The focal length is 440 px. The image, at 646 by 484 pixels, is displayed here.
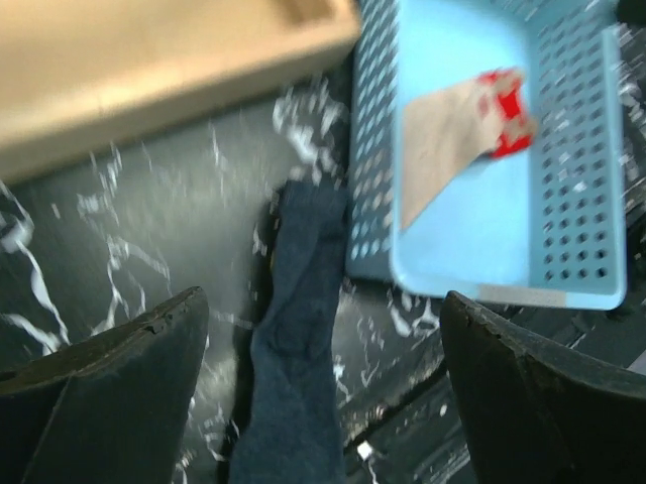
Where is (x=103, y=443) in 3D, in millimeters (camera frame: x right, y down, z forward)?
(-41, 38, 81)

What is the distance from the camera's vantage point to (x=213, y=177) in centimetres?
29.9

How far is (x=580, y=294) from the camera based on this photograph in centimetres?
30.7

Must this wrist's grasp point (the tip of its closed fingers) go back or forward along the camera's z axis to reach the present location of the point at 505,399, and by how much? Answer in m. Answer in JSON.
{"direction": "back", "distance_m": 0.056}

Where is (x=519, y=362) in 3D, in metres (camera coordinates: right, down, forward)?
(0.040, 0.024, 0.087)

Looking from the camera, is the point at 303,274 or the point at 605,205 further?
the point at 605,205

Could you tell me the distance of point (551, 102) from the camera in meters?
0.40

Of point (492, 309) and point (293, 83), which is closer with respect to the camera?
point (293, 83)

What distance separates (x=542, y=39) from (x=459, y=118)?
14.4 cm

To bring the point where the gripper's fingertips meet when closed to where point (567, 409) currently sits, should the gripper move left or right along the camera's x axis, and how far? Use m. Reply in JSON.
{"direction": "right", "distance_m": 0.040}

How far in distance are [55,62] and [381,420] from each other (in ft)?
1.08

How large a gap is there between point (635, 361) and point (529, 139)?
26.4 cm

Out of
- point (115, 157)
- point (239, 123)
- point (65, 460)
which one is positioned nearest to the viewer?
point (65, 460)

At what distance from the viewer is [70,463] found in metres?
0.07

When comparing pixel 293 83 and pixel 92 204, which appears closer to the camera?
pixel 92 204

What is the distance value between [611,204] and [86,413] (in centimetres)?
38.2

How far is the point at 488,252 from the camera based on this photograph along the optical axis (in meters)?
0.38

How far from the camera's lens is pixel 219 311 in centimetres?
29.0

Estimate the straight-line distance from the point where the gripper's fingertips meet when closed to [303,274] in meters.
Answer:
0.14

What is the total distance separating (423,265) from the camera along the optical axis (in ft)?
1.15

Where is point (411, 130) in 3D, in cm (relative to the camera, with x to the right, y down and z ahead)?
(7.2, -9.1, 35.4)

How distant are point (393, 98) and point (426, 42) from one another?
15.3 centimetres

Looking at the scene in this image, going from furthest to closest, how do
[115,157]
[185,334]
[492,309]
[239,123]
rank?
[492,309]
[239,123]
[115,157]
[185,334]

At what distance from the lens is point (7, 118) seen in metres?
0.21

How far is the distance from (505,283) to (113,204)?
0.32 m

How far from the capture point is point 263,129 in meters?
0.32

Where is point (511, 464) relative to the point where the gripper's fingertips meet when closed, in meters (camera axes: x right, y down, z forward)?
(0.040, 0.028, -0.059)
